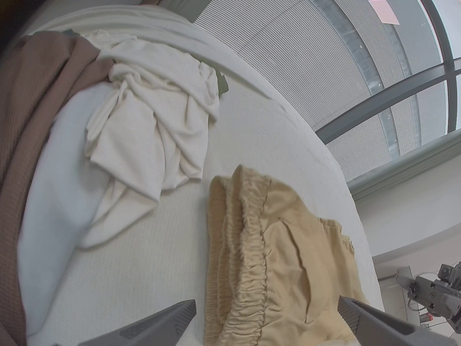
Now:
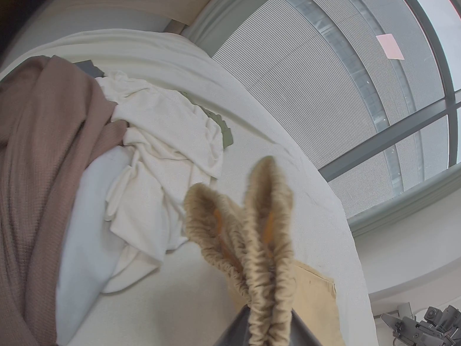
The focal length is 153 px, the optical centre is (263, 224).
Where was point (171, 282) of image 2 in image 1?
[170, 228]
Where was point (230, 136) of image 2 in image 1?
[225, 83]
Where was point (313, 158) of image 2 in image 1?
[307, 121]
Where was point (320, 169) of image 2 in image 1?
[315, 132]
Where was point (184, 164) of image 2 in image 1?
[178, 95]
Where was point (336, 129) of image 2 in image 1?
[331, 89]
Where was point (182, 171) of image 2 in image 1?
[177, 101]
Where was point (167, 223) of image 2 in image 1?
[162, 154]
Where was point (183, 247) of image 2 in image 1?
[182, 188]
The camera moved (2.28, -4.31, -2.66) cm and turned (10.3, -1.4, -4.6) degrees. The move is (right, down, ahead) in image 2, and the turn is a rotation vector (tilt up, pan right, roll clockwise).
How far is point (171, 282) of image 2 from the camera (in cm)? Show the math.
Same point in image 1: (170, 228)
Lens distortion: too large to triangulate
Depth: about 14.1 cm
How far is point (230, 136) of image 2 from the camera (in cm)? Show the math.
Same point in image 1: (225, 83)
Lens distortion: too large to triangulate
Depth: about 29.7 cm
